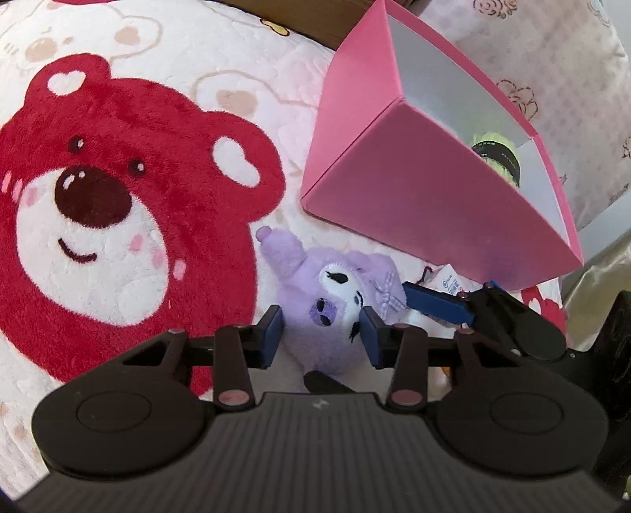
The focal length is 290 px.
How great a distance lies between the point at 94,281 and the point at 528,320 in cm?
26.4

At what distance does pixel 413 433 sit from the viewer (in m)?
0.048

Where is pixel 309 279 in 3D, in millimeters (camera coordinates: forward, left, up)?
(155, 5, -19)

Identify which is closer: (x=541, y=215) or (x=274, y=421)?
(x=274, y=421)

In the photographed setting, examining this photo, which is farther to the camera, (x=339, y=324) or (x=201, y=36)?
(x=201, y=36)

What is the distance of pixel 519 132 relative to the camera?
31.5 centimetres

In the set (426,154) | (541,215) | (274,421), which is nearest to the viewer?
(274,421)

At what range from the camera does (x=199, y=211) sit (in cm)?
16.8

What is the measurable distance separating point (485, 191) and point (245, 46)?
255 millimetres

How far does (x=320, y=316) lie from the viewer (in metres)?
0.146

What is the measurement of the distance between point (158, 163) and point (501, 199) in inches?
8.62

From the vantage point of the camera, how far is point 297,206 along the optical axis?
0.207m

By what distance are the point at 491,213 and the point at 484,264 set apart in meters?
0.089

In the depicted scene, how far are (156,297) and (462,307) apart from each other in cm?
18.6

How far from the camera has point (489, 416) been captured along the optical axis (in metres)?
0.048

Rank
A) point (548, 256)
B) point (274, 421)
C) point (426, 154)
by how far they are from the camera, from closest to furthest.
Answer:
point (274, 421) < point (426, 154) < point (548, 256)

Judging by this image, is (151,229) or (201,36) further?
(201,36)

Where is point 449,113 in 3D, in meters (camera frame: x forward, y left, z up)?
(0.323, -0.167, 0.164)

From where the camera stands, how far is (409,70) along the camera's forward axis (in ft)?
0.925

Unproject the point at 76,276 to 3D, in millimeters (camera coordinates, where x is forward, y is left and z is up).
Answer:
(116, 129, -18)

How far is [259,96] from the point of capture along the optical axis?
0.742 ft

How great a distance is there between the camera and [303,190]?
20.2 cm

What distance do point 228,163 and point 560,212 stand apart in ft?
1.177
